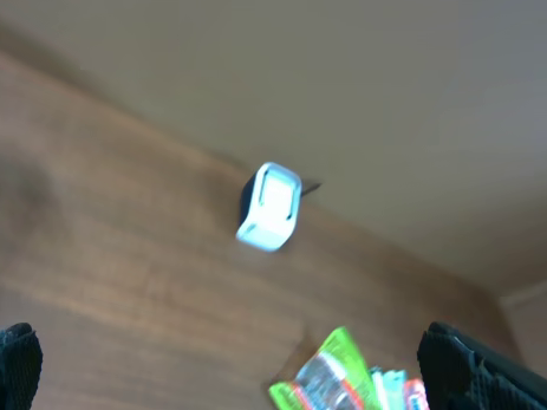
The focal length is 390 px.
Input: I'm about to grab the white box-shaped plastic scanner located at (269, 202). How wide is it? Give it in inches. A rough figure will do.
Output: around 4 in
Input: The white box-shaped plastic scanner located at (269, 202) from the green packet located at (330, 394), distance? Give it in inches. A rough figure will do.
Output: around 12 in
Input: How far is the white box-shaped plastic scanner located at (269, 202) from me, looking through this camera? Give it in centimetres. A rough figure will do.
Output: around 65 cm
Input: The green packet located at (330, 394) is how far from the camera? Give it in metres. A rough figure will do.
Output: around 0.53 m
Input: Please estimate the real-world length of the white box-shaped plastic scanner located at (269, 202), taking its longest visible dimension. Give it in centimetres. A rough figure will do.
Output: around 15 cm
